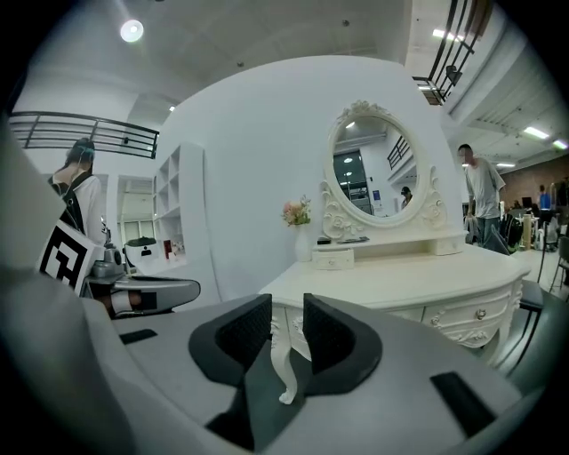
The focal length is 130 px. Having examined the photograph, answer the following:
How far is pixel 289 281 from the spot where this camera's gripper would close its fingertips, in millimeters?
395

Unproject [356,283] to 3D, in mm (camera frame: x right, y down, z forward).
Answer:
(221, 171, 369)

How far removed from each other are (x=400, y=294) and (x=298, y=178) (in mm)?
728

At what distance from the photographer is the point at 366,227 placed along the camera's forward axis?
0.602m

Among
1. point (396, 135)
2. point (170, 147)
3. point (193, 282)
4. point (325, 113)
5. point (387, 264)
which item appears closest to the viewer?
point (193, 282)

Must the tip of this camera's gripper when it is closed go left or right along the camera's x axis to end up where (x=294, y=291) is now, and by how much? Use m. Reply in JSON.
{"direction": "right", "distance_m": 0.036}

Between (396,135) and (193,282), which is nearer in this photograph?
(193,282)

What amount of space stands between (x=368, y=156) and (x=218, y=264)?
1386 millimetres

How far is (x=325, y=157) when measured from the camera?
65.3cm

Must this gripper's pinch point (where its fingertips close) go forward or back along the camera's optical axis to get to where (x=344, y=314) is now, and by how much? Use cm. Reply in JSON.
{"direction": "back", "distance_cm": 3.8}

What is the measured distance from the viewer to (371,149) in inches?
23.30

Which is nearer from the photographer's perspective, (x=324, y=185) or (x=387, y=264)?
(x=387, y=264)

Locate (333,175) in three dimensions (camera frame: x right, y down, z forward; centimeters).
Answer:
(24.8, -26.6, 64.0)

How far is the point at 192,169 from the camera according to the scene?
105.4cm

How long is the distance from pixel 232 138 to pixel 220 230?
803 mm

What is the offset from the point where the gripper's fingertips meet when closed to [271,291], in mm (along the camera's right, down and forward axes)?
(-38, 155, 307)

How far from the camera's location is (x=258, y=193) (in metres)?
0.900

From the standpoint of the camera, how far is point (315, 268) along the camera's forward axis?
55.8 cm

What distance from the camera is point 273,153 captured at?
0.831 metres

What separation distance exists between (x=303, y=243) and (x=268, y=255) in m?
0.320

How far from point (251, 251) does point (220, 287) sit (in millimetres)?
590

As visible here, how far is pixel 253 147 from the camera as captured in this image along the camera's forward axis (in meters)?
0.894

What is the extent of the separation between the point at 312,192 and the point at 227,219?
0.709 meters

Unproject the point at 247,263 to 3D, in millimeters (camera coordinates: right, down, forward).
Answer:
(-287, 275, 986)

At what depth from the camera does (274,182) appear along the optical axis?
84.3 cm

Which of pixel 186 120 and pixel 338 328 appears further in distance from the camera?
pixel 186 120

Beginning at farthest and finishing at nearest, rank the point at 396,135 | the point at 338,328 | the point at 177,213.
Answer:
the point at 177,213 → the point at 396,135 → the point at 338,328
